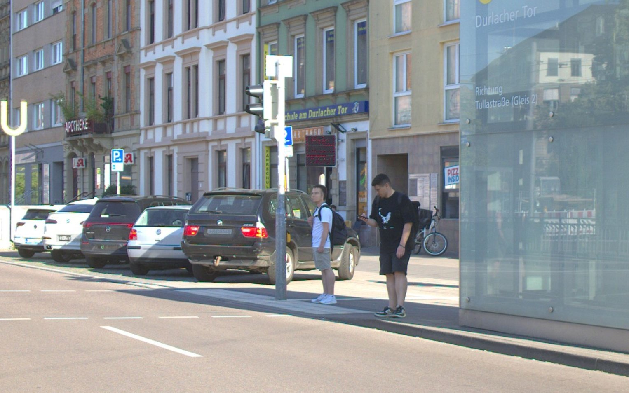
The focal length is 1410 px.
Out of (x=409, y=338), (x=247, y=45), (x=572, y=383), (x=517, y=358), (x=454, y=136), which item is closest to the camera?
(x=572, y=383)

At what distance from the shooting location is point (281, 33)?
5046cm

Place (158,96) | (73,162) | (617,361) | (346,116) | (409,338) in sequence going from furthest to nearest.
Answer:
(73,162), (158,96), (346,116), (409,338), (617,361)

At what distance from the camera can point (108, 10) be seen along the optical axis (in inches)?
2835

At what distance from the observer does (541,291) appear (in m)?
14.3

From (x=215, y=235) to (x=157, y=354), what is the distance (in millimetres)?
12055

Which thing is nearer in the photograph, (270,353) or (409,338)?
(270,353)

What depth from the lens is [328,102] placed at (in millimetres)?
46735

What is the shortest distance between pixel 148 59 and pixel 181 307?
153 feet

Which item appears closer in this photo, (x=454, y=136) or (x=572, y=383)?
(x=572, y=383)

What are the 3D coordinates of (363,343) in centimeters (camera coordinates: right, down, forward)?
(51, 152, 1469)

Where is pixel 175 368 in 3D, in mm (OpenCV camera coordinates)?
(-1198, 1476, 12192)

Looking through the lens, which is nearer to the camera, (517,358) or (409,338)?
(517,358)

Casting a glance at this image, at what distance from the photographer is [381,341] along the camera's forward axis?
14812 millimetres

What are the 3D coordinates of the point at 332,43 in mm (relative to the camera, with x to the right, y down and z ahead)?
(575, -5038, 46658)

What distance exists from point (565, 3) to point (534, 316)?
3.14 metres

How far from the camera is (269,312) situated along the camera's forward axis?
18582 mm

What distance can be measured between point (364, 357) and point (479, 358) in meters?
1.11

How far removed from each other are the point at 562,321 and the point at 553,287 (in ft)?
1.15

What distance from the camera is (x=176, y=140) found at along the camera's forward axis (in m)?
60.7

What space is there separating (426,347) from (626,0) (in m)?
4.02

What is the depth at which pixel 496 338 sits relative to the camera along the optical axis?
14225 millimetres

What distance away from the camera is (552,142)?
1409 cm
